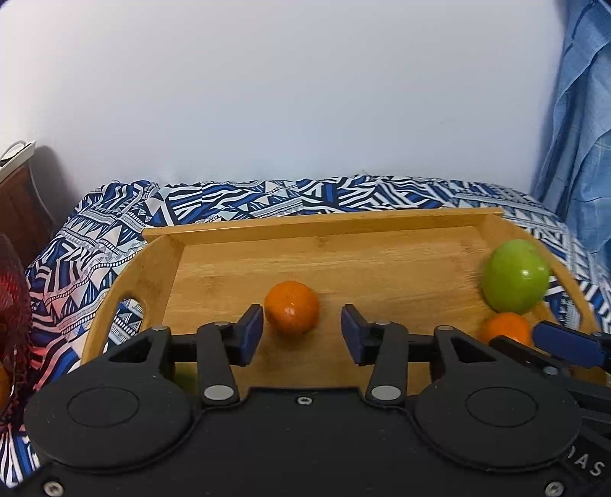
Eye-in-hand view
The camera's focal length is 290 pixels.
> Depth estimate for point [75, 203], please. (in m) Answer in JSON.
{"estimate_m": 0.419}
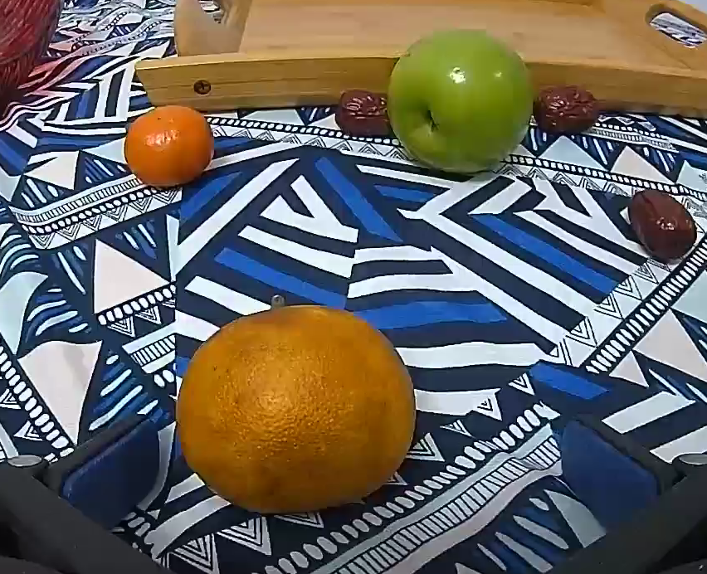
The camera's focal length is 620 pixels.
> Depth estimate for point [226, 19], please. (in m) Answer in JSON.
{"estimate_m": 0.362}
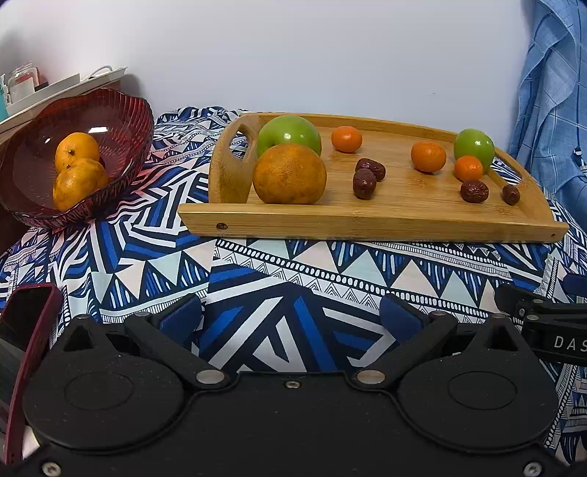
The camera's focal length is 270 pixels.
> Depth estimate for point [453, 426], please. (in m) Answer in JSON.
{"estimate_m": 0.037}
